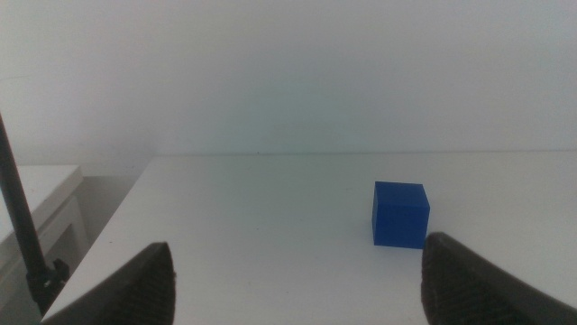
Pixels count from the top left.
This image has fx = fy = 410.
<question>What's the remaining forward stroke to the blue cube? Use cm.</question>
<answer>26.4 cm ahead.</answer>
<question>For the next grasp on the blue cube, shift left or shift right?</question>
<answer>Right, no doubt.</answer>
